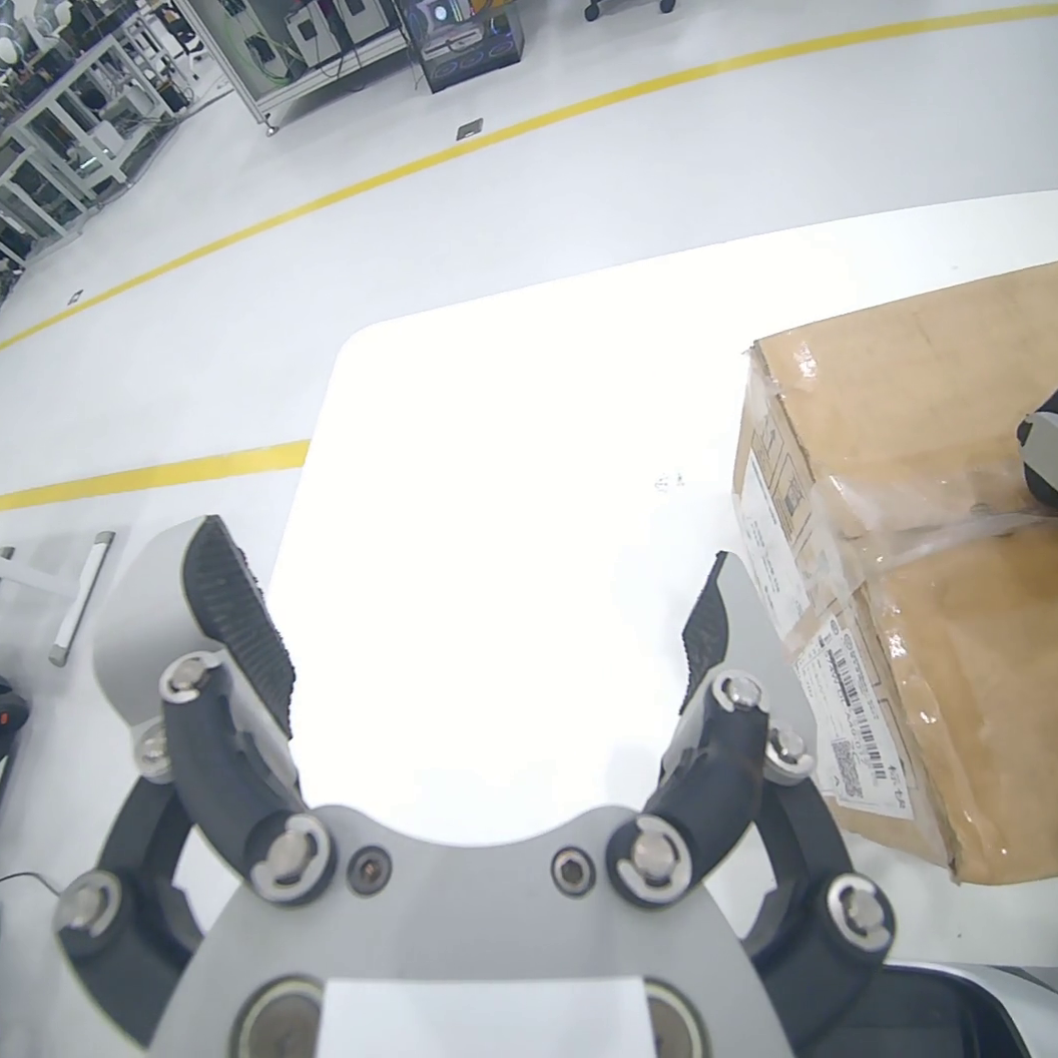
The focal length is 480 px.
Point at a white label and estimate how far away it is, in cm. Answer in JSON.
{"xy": [861, 769], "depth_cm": 20.9}
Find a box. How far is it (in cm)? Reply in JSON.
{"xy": [959, 629], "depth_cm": 16.5}
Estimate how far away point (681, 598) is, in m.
0.36
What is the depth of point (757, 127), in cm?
138.5
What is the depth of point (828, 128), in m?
1.29
